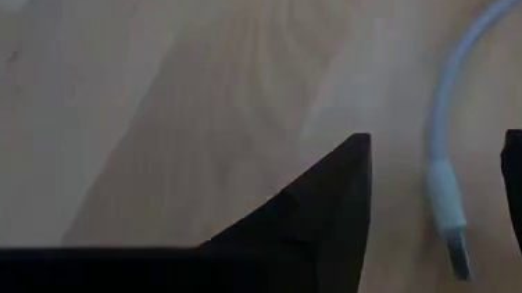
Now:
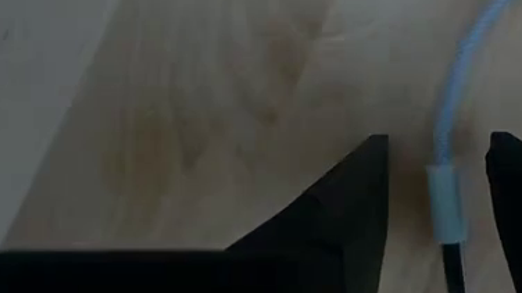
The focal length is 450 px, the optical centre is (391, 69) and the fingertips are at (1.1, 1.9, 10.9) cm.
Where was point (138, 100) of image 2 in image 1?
[178, 130]
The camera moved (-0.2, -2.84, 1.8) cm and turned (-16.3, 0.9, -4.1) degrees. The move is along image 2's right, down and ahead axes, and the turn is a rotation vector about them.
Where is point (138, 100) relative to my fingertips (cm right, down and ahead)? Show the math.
Same point in image 1: (178, 130)
Lens distortion: small
Corrected for the turn = (178, 130) rotated by (16.3, -0.9, 4.1) degrees = (168, -15)
Shift in y = -15 - 100 = -115 px
Pixels from centre = -15 - 69 = -84 px
Depth = (focal length * move down - pixels from centre * move ahead) / shift = (450 * (-2.84) - (-84) * 1.8) / (-115) = (-1278 - (-151.2)) / (-115) = -1126.8 / (-115) = 9.8 cm
Right of the camera = (x - centre x) * depth / focal length = (138 - 391) * 9.8 / 450 = -5.5 cm
Down from the camera = (y - centre y) * depth / focal length = (100 - 69) * 9.8 / 450 = 0.7 cm
From the fingertips = (right, down, depth) - fingertips = (-5.5, 0.7, 9.8) - (1.1, 1.9, 10.9) = (-6.6, -1.2, -1.1) cm
Between the fingers? no
